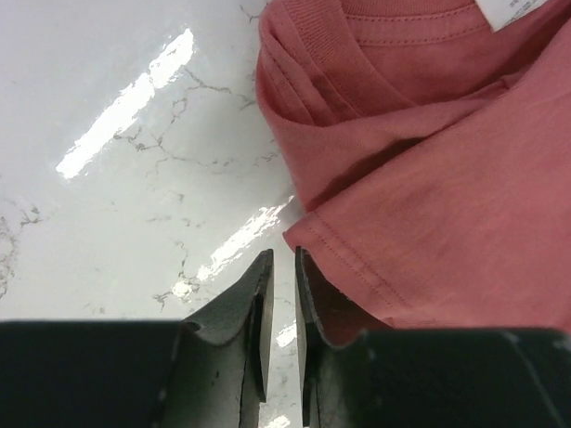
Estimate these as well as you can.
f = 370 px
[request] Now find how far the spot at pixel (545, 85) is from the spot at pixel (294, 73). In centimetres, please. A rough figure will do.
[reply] approx. 10cm
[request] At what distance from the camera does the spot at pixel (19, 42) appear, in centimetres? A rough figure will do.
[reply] approx. 13cm
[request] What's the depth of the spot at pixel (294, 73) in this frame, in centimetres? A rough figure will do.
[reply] approx. 14cm
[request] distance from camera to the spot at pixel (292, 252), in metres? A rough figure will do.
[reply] approx. 0.19m
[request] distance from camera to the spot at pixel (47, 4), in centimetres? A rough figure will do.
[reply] approx. 13cm
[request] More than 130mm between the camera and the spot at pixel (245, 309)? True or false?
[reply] false
